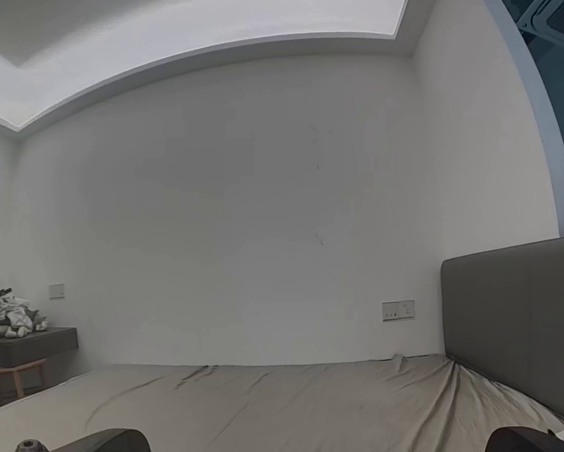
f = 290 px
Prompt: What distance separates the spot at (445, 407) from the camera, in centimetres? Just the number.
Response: 67

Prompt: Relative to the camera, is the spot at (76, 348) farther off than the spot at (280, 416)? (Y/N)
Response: Y

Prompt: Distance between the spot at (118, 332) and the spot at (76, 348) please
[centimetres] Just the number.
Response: 43

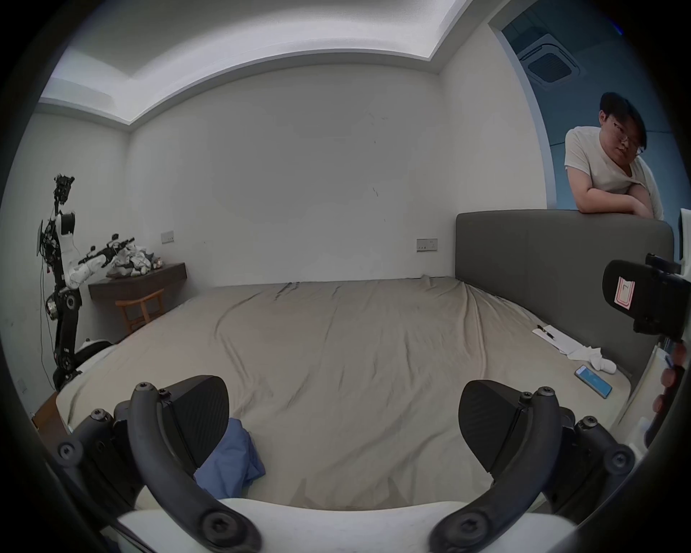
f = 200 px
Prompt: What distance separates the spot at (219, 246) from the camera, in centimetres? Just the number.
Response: 140

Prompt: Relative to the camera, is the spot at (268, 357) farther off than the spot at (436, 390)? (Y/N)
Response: Y

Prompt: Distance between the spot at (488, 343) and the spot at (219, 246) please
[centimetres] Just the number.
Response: 177

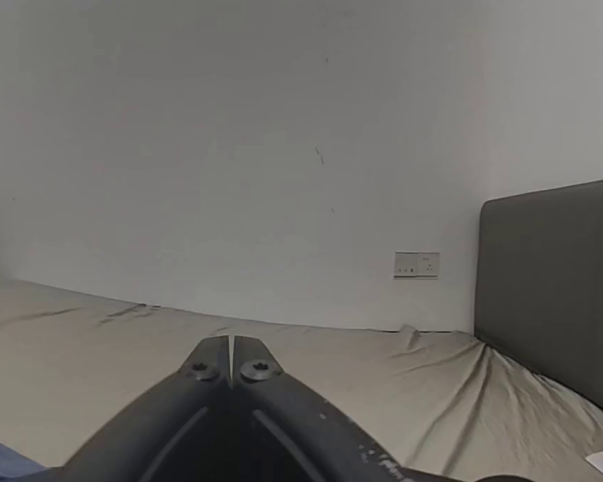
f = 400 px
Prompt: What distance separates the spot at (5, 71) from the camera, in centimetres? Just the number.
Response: 145

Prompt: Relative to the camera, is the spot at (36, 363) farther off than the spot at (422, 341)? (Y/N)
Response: N

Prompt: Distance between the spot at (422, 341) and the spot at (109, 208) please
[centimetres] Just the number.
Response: 130

